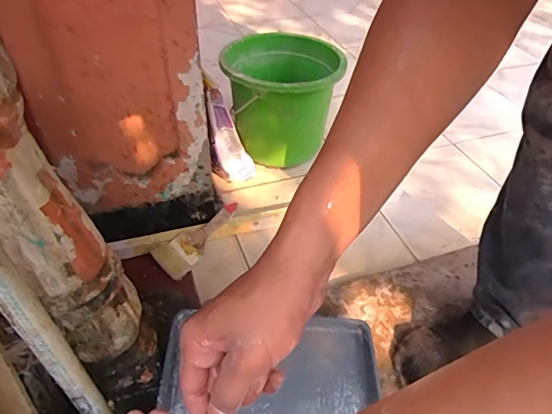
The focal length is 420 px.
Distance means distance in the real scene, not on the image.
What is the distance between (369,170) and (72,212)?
0.838 feet

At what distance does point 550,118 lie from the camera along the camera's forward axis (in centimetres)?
42.9

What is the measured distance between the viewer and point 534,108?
448 mm

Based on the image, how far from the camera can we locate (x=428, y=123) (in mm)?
309

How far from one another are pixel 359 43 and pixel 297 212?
58.62 inches

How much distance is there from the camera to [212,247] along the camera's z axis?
0.789m

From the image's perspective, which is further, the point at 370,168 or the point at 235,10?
the point at 235,10

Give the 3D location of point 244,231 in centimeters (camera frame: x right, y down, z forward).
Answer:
(-6.0, 4.8, 81.8)

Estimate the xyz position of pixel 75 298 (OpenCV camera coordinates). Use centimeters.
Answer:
(-19.3, 8.9, 40.8)

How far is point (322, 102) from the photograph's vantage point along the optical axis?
3.005 ft

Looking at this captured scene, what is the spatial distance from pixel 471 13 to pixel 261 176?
0.708 meters

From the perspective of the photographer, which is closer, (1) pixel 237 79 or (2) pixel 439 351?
(2) pixel 439 351

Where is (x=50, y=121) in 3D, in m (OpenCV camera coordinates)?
(-0.314, -0.120, 0.591)

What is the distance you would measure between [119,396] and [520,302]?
54.4cm

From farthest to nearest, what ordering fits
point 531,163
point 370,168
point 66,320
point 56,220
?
point 531,163, point 66,320, point 56,220, point 370,168

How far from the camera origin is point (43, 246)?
1.168 feet

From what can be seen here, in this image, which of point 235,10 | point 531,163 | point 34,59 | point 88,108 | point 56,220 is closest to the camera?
point 56,220

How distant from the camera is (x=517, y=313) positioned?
57.2 cm

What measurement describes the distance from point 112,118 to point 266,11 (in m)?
1.461

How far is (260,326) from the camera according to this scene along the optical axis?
0.921 ft

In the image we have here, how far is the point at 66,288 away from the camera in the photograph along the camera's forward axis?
15.48 inches

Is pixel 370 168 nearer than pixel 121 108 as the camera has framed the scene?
Yes

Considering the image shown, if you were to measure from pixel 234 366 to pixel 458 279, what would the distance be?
57.5 cm
